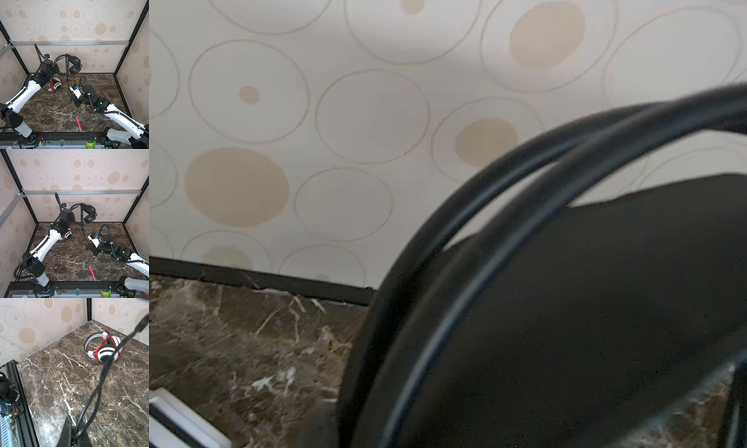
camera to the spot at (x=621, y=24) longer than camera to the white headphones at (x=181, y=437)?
yes

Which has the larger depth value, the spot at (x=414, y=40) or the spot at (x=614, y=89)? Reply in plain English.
Given the spot at (x=414, y=40) and the spot at (x=614, y=89), the farther one from the lens is the spot at (x=614, y=89).

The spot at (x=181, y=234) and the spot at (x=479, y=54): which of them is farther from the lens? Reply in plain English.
Looking at the spot at (x=181, y=234) and the spot at (x=479, y=54), the one further back is the spot at (x=181, y=234).

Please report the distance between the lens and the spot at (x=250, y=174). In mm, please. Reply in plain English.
The estimated depth of the spot at (x=250, y=174) from the camera is 462 mm.

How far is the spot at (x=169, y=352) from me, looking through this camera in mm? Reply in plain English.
The z-distance from the camera to the spot at (x=169, y=352) is 447 mm.

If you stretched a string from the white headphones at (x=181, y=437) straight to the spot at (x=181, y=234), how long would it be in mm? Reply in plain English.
The distance separating the white headphones at (x=181, y=437) and the spot at (x=181, y=234) is roughly 236 mm.

